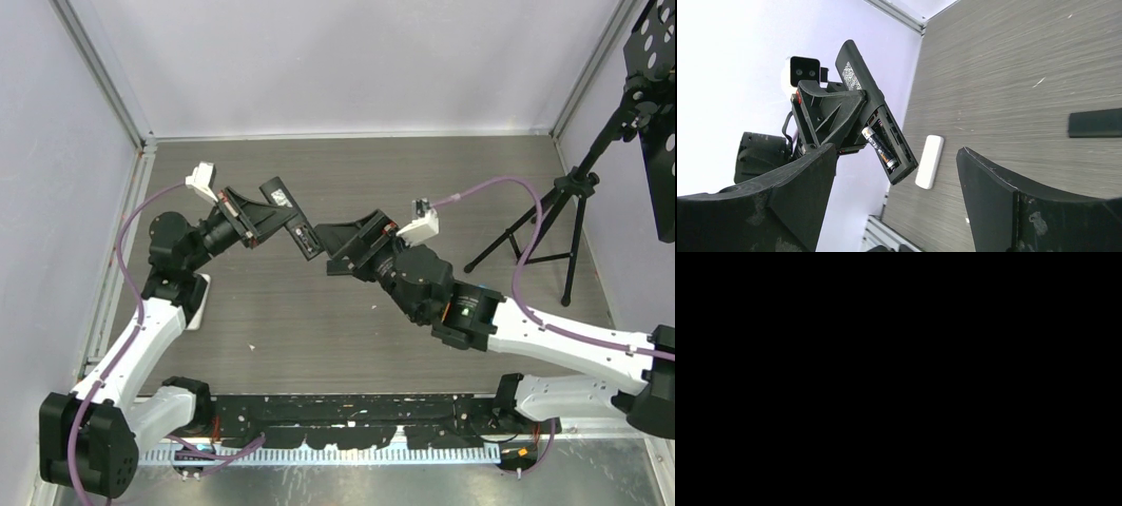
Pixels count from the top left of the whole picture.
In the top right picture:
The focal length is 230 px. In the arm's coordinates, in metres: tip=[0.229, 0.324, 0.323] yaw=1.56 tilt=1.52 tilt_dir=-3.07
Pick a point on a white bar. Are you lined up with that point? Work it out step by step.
White bar: at (930, 161)
Spot straight below the gripper: (1096, 213)
Gap right in the image ≈ -0.281 m
Gap up in the image ≈ 0.176 m
Image right, in the arm's axes = (cos(yaw), sin(yaw)) = (cos(1.56), sin(1.56)) = (0.011, 1.000)
Image up, in the arm's axes = (-sin(yaw), cos(yaw)) = (-1.000, 0.011)
Move = gap right × image right + gap up × image up = -0.281 × (0.011, 1.000) + 0.176 × (-1.000, 0.011) = (-0.179, -0.279) m
Goal = tip + move = (0.229, 0.324) + (-0.179, -0.279) = (0.050, 0.045) m
Length of the move = √((-0.179)² + (-0.279)²) = 0.331 m
Lined up (within 0.02 m)? 0.331 ≥ 0.02, so no
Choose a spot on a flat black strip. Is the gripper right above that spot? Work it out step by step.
Flat black strip: at (1095, 122)
Spot straight below the gripper: (1096, 213)
Gap right in the image ≈ 0.049 m
Gap up in the image ≈ 0.112 m
Image right, in the arm's axes = (cos(yaw), sin(yaw)) = (cos(1.56), sin(1.56)) = (0.011, 1.000)
Image up, in the arm's axes = (-sin(yaw), cos(yaw)) = (-1.000, 0.011)
Move = gap right × image right + gap up × image up = 0.049 × (0.011, 1.000) + 0.112 × (-1.000, 0.011) = (-0.111, 0.050) m
Goal = tip + move = (0.229, 0.324) + (-0.111, 0.050) = (0.118, 0.374) m
Length of the move = √((-0.111)² + 0.050²) = 0.122 m
Lined up (within 0.02 m)? 0.122 ≥ 0.02, so no
